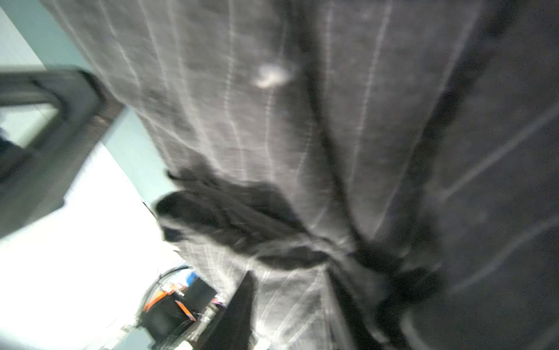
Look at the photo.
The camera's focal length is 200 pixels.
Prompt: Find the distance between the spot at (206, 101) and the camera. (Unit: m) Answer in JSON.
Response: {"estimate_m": 0.059}

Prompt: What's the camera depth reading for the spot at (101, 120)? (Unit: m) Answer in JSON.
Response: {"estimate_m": 0.087}

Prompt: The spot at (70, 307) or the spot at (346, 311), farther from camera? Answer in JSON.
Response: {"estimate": "spot at (70, 307)"}

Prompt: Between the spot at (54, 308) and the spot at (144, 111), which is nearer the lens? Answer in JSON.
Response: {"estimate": "spot at (144, 111)"}

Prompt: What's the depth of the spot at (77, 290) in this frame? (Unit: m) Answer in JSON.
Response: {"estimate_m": 0.538}

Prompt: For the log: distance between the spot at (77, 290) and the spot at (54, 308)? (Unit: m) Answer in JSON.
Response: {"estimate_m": 0.055}

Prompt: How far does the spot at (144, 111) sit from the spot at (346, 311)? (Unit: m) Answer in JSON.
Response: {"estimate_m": 0.106}

